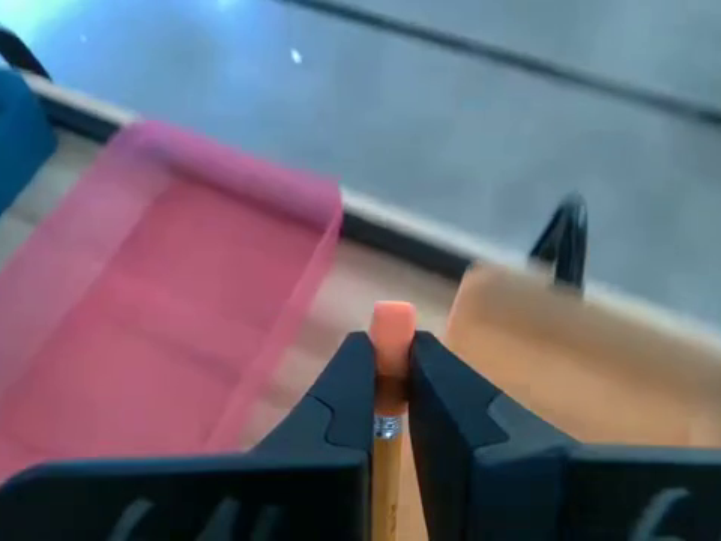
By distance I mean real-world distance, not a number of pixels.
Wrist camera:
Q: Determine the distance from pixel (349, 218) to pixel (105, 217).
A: 19.5 centimetres or so.
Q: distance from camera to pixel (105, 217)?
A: Its depth is about 38.4 centimetres.
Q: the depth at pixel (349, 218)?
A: 39.3 centimetres or so.
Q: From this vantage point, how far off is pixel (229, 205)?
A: 41.5 centimetres.
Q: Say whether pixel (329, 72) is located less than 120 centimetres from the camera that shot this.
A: No
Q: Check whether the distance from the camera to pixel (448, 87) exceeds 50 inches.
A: Yes
